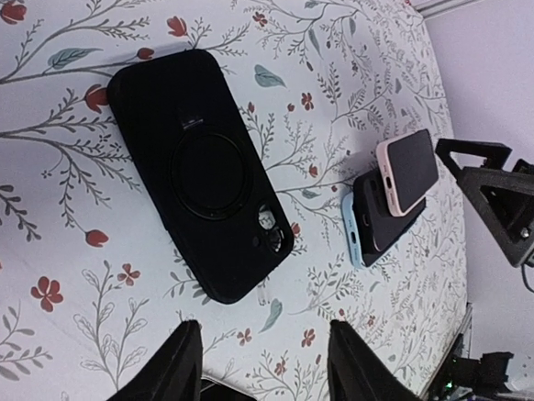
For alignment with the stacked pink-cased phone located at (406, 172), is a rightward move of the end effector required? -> yes
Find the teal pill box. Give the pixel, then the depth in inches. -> not in the image
